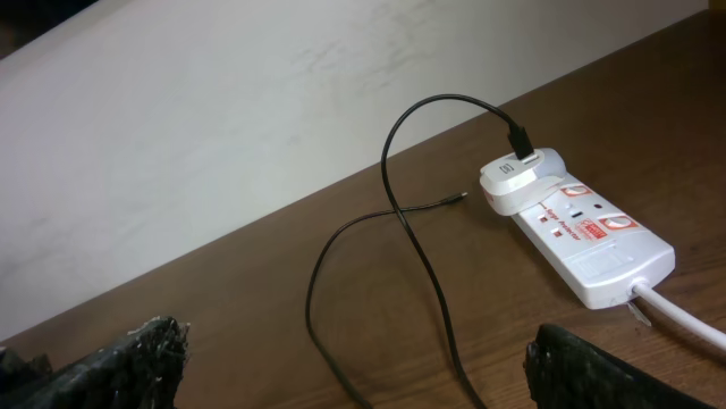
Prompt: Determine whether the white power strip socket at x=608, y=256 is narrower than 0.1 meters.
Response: Yep.

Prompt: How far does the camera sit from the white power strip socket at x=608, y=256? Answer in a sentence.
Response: From where the picture was taken, the white power strip socket at x=608, y=256 is about 0.254 meters away.

